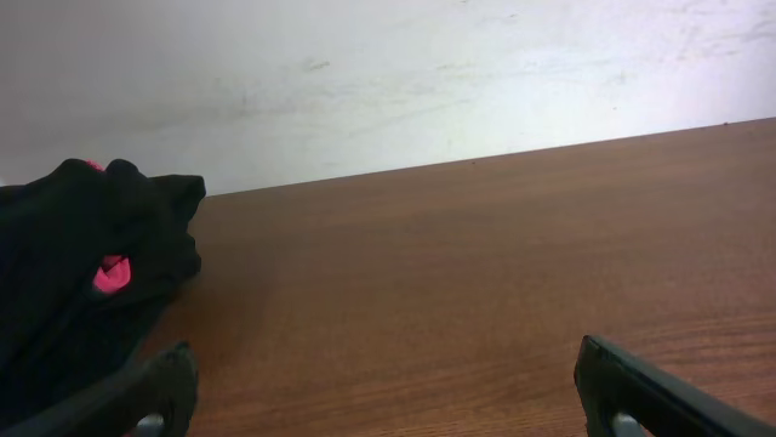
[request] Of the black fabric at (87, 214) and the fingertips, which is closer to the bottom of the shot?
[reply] the fingertips
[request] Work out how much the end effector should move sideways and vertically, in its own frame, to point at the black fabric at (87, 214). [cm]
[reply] left by 21.1 cm / down by 4.5 cm
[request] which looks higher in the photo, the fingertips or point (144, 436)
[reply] the fingertips
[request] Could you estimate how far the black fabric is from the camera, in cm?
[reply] 27.4 cm
